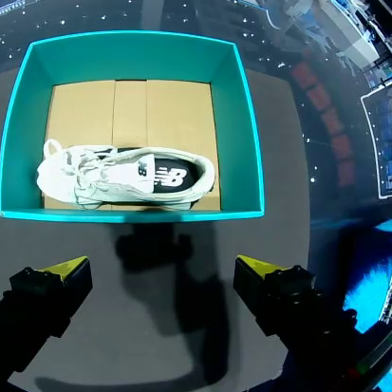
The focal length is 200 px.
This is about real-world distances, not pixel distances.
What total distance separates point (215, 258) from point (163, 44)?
41.6 centimetres

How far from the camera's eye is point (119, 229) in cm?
34.6

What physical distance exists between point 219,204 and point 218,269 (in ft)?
0.447

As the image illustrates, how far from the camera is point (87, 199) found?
26.7 cm

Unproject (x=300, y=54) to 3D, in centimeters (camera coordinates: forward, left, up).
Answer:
(56.1, -43.5, 52.8)

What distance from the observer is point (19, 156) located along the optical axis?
0.703 ft

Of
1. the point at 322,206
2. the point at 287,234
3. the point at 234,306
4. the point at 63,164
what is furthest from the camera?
the point at 322,206

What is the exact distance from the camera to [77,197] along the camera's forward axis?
0.863 feet

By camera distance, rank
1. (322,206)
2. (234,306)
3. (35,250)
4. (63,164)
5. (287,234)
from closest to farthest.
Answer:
1. (63,164)
2. (35,250)
3. (234,306)
4. (287,234)
5. (322,206)

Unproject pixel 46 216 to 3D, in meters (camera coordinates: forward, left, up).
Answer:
(0.187, 0.173, -0.025)

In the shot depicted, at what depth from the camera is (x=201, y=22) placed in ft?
1.433

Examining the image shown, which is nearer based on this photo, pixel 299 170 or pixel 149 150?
pixel 149 150

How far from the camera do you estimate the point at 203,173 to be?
26.4 centimetres

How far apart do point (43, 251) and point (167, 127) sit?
351mm

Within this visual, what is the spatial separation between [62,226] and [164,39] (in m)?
0.386

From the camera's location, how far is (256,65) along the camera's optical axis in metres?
0.476

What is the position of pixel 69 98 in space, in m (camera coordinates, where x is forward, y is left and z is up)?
(0.318, 0.252, 0.203)

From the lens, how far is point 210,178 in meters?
0.263

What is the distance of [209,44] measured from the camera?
0.285 m

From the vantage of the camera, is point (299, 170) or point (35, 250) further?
point (299, 170)

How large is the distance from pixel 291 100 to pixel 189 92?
32.9 centimetres

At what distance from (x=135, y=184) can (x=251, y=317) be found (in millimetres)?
419

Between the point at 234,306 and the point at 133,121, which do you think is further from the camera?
the point at 234,306
